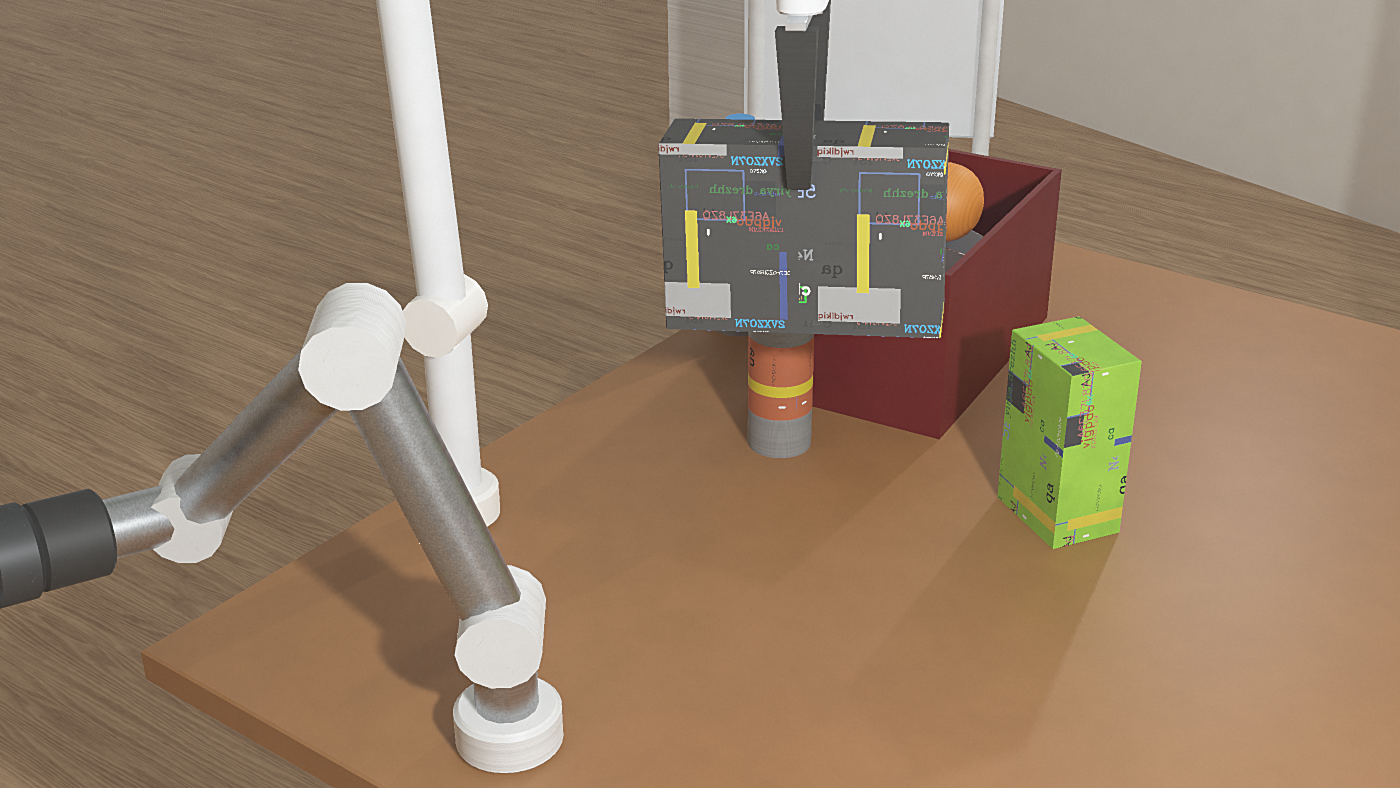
Seen from the camera, pixel (1024,438) lies at a depth of 1.5 meters.
The camera depth at the box at (1067,430) is 1.4 meters.
Along the camera's viewing axis, pixel (29,516) is 1.2 meters out.
From where the picture was taken, pixel (747,272) is about 1.3 meters away.
